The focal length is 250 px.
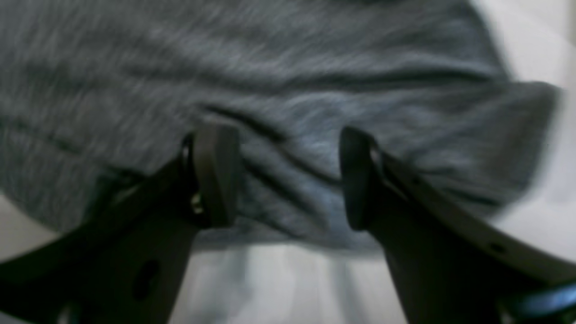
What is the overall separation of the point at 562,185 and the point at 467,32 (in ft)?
0.516

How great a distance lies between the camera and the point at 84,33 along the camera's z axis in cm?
14.0

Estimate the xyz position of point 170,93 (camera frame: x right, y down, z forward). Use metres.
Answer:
(-0.067, -0.039, 0.139)

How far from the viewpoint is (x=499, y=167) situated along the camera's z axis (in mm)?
173

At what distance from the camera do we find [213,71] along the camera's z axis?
14.1 cm

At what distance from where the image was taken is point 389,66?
0.524 ft

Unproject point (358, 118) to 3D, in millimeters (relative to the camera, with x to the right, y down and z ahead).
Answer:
(45, -28, 159)

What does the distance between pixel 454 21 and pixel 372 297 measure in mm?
213

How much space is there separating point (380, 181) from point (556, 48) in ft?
0.839

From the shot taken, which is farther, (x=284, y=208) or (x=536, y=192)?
(x=536, y=192)

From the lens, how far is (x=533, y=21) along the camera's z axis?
7.85 inches

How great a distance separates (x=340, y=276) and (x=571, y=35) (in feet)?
0.935

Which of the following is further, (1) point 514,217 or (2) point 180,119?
(1) point 514,217

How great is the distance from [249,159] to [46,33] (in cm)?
13.4

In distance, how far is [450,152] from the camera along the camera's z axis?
168 mm

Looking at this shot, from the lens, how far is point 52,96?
127mm

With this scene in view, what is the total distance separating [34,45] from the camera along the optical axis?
13.3 centimetres

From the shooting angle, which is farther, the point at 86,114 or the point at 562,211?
the point at 562,211

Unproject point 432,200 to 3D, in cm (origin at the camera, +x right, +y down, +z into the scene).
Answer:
(3.8, 1.0, 6.6)

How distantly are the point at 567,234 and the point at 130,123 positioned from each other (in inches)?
13.86

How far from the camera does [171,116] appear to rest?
139mm
